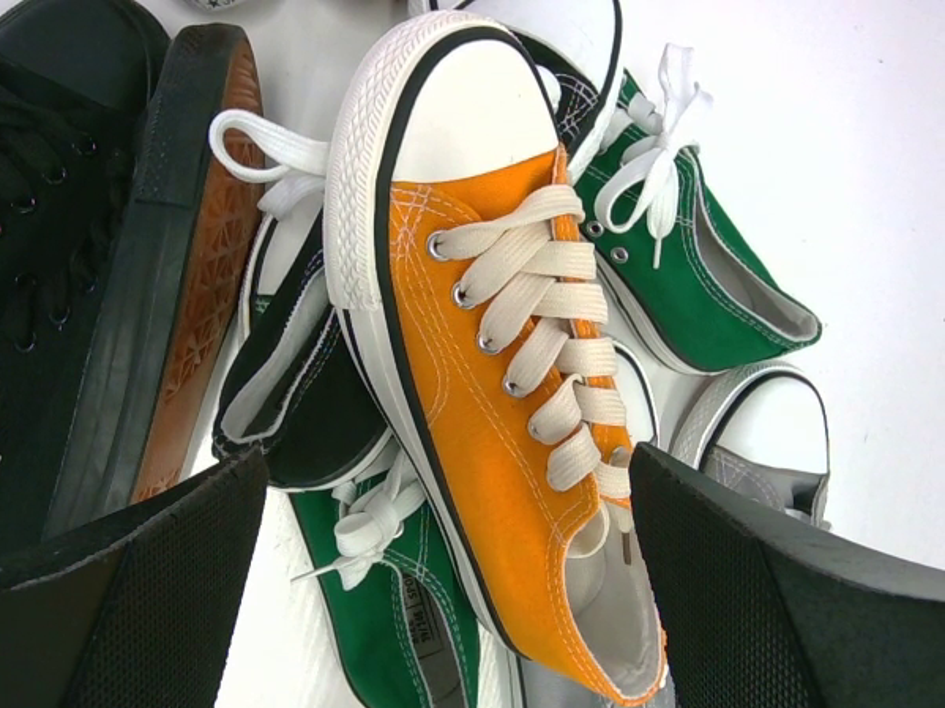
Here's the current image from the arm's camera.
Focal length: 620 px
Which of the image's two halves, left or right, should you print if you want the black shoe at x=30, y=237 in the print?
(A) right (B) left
(B) left
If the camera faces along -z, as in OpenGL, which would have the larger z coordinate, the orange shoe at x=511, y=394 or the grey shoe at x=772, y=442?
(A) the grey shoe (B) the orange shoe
(B) the orange shoe
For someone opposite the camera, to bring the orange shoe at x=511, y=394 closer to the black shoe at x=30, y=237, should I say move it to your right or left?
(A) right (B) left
(A) right
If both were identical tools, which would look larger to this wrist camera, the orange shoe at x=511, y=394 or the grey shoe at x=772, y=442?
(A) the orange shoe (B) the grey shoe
(A) the orange shoe
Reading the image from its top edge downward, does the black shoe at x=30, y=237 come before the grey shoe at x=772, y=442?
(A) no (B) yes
(B) yes
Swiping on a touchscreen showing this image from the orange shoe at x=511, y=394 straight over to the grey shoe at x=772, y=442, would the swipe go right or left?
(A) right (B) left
(A) right
